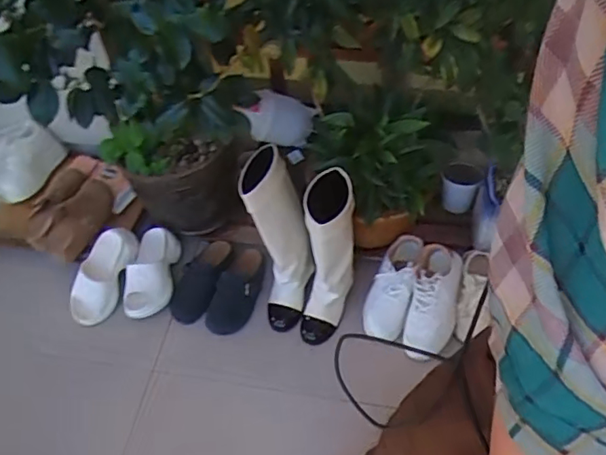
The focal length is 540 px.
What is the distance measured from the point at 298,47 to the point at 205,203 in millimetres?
563

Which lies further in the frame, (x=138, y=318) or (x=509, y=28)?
(x=138, y=318)

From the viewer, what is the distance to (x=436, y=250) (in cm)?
129.8

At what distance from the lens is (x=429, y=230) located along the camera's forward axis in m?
1.438

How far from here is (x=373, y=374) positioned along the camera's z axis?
4.035 feet

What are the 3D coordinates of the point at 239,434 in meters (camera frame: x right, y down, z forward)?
(-0.142, 0.465, 1.222)

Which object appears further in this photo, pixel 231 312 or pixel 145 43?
pixel 231 312

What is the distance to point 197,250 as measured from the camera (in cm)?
145.4

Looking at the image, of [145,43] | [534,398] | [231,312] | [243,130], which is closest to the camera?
[534,398]

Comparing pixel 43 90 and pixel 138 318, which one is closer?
pixel 43 90

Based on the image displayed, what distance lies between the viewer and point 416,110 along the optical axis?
1.163 metres

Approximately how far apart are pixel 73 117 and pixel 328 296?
2.240ft

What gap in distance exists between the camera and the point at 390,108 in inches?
45.04

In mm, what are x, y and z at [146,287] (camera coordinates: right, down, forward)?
(-390, 149, 1353)

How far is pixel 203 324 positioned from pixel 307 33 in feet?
2.362

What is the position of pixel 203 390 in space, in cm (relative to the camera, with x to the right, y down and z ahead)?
(-22.5, 37.1, 123.6)

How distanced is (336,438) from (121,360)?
1.815 ft

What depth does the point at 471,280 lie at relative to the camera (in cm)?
128.0

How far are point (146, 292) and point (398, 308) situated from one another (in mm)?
619

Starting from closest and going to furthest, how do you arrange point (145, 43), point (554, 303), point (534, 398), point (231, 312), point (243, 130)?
1. point (554, 303)
2. point (534, 398)
3. point (145, 43)
4. point (243, 130)
5. point (231, 312)

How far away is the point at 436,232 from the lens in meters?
1.441

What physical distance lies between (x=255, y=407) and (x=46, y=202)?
0.743 meters

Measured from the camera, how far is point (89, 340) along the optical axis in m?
1.345
